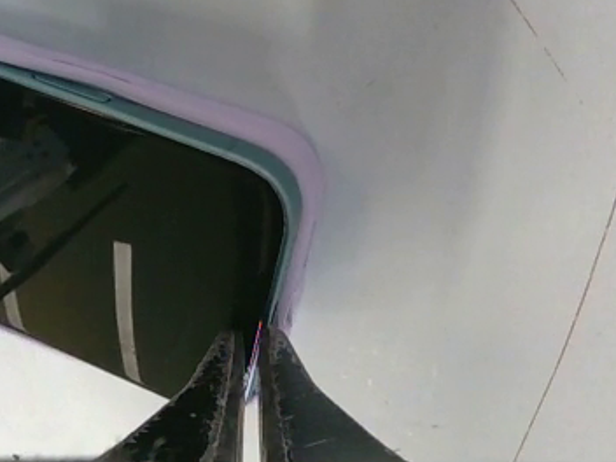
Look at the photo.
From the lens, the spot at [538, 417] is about 16.0 cm away.
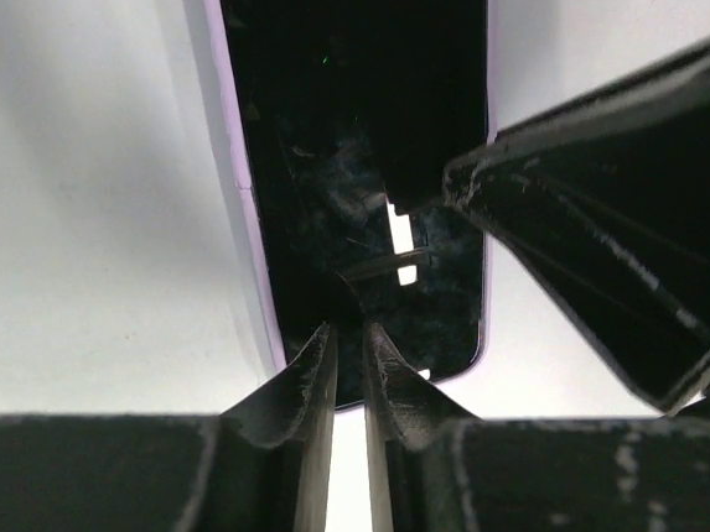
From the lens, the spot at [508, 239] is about 12.4 cm away.
